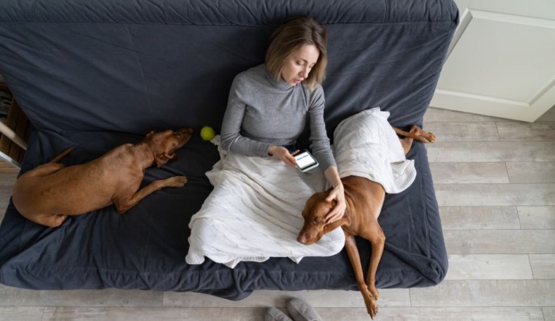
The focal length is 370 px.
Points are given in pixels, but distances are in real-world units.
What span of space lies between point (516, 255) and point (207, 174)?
183 centimetres

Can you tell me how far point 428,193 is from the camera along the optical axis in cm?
186

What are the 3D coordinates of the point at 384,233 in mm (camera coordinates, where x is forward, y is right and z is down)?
(1764, 510, 347)

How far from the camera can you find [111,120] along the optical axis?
76.9 inches

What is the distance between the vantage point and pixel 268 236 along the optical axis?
5.22ft

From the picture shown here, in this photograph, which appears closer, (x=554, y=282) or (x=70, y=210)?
(x=70, y=210)

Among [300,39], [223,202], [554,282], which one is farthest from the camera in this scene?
[554,282]

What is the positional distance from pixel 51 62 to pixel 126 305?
1.30 meters

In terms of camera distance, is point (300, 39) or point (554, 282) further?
point (554, 282)

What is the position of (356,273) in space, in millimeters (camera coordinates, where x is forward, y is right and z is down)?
(1649, 349, 502)

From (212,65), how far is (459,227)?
5.64 ft

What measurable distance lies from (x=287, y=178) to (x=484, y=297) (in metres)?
1.34

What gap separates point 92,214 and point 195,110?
2.35ft

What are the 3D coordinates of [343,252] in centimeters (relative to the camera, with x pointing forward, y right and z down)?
(171, 30, 42)

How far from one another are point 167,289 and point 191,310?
39cm

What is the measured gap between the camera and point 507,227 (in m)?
2.24

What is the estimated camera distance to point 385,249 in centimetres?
173

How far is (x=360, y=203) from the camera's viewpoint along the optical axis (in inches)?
65.0

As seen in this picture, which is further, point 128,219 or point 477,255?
point 477,255

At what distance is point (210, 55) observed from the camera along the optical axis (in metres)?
1.65

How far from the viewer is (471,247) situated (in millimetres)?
2186

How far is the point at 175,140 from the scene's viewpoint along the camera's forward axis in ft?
6.28

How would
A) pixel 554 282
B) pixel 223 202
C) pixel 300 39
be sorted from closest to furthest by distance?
pixel 300 39 < pixel 223 202 < pixel 554 282
